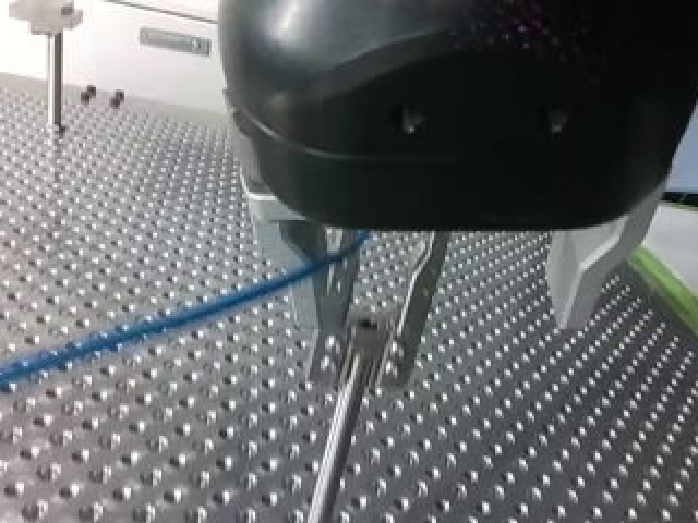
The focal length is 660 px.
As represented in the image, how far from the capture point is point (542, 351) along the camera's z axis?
448 mm

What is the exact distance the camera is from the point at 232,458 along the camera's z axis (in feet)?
1.00

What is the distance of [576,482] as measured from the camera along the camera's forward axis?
338mm

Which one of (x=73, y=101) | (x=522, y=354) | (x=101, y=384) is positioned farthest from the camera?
(x=73, y=101)

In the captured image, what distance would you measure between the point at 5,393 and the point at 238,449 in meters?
0.11

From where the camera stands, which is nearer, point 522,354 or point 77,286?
point 77,286

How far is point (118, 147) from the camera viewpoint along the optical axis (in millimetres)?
625

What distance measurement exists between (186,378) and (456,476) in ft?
0.49

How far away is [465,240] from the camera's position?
23.56 inches

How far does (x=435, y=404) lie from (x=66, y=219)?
28.9 cm

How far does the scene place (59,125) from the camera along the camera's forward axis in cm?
64.2

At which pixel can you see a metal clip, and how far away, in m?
(369, 332), 0.191 m

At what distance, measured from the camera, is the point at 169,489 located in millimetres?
282

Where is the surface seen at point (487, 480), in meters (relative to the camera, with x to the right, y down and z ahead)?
(0.069, 0.109, 0.323)

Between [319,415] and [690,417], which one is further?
[690,417]

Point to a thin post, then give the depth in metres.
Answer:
[337,434], 0.207 metres

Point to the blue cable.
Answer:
[140,332]

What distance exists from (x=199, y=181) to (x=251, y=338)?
239 mm

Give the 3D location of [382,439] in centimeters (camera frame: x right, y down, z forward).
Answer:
(1.7, 9.1, 33.6)

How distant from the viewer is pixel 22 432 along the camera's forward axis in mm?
295
